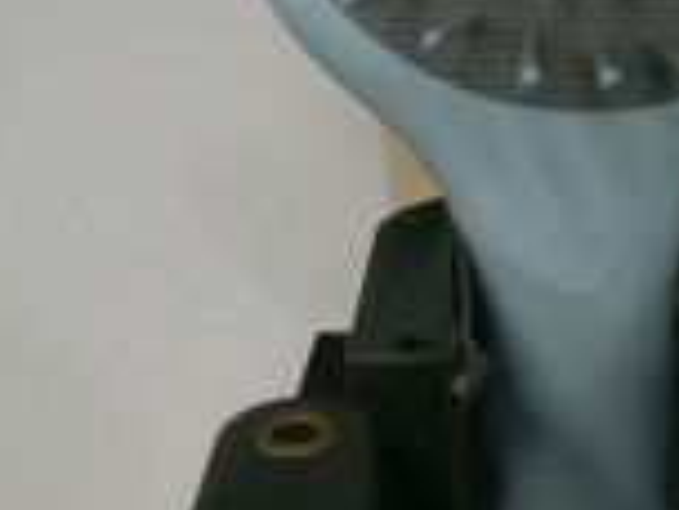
Q: Does this frame include the hairbrush? (Y/N)
A: Y
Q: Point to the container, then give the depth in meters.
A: not in frame
Q: Looking at this photo, what's the depth of the spot at x=524, y=404 in meters?
A: 0.086
